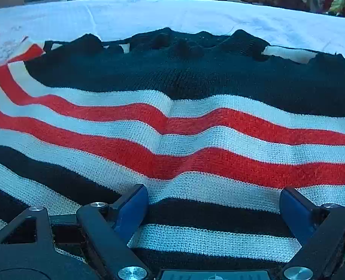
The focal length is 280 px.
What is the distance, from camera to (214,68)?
246 mm

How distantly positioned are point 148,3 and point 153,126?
1.151 ft

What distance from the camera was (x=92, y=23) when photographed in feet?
1.355

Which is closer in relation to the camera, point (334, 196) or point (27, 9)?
point (334, 196)

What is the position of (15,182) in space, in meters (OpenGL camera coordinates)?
(-0.103, -0.028, -0.162)

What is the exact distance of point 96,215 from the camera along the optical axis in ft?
0.300

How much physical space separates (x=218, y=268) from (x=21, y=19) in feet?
1.917

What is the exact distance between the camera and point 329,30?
0.350 metres

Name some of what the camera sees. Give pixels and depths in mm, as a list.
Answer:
- small knitted sweater (216,128): 177 mm

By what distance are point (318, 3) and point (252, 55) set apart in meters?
1.165

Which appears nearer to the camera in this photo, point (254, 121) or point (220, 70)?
point (254, 121)

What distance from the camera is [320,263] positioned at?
0.057 metres

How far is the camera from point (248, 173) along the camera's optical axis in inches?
6.19

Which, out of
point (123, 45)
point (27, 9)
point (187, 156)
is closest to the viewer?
point (187, 156)

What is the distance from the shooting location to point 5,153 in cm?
18.4

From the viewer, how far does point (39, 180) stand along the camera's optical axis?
16.3 cm

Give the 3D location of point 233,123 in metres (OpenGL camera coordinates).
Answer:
(0.040, 0.011, -0.181)

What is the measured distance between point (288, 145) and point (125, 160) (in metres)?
0.106
